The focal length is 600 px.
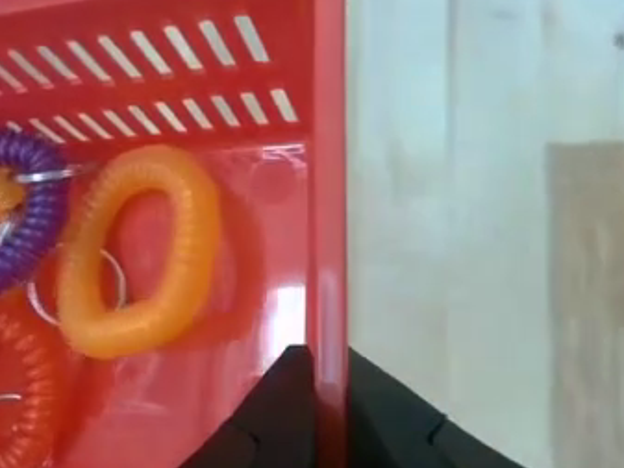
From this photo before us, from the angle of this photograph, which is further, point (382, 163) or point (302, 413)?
point (382, 163)

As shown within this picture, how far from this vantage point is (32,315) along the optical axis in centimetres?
16.8

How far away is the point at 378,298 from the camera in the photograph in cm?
28.9

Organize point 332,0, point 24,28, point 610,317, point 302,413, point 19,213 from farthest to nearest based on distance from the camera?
point 610,317, point 19,213, point 24,28, point 332,0, point 302,413

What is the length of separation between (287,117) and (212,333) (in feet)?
0.203

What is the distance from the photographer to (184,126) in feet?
0.538

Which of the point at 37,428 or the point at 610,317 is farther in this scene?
the point at 610,317

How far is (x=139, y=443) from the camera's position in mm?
159

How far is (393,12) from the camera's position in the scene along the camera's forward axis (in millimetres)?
314

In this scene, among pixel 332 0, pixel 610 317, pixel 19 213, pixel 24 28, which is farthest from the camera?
pixel 610 317

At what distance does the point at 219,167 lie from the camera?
0.174m

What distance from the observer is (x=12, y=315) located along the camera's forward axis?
0.166m

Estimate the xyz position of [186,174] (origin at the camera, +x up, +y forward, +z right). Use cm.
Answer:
(1.6, 15.9, -3.4)

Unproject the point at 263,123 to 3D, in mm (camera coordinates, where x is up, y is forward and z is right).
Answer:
(30, 163, -13)

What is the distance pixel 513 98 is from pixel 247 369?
0.672 ft

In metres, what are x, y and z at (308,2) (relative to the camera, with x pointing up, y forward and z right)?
(0.044, 0.118, -0.001)

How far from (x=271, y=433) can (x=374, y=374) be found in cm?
2.6

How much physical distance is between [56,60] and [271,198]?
0.065 metres

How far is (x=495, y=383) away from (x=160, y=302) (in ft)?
0.596

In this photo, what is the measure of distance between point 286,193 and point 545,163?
0.552 ft

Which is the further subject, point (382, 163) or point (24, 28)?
point (382, 163)

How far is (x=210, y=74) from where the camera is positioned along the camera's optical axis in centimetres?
14.3

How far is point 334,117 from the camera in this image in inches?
3.87
